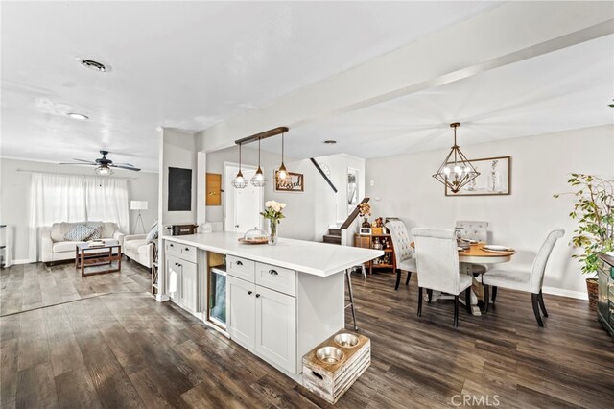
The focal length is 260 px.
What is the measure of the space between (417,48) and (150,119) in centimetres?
317

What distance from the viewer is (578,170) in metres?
3.76

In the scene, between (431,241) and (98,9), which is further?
(431,241)

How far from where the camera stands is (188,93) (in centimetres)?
263

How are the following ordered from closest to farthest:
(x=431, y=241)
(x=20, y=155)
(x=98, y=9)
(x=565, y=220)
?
(x=98, y=9)
(x=431, y=241)
(x=565, y=220)
(x=20, y=155)

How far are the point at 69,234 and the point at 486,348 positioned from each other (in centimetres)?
820

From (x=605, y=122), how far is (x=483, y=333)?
3.27 metres

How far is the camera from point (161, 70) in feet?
7.15

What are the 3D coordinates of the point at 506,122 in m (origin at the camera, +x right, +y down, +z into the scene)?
(2.56, -1.06, 3.40)

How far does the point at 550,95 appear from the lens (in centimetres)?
256

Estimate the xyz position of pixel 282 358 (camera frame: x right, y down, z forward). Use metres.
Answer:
(-0.18, 1.16, 1.99)

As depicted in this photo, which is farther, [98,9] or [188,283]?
[188,283]

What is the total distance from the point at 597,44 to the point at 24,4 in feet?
11.4

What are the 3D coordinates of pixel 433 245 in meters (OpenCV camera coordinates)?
(1.41, 0.46, 2.96)

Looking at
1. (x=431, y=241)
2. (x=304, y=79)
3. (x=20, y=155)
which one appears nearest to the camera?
(x=304, y=79)

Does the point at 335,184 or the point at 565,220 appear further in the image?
the point at 335,184

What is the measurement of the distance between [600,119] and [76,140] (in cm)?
758

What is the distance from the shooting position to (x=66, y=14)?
1521 millimetres

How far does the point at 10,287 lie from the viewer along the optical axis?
4230 mm

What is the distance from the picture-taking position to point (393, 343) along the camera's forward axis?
98.3 inches

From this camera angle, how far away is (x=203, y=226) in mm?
3799

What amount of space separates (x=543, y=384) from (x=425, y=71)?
2378 millimetres

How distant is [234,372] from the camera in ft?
6.78
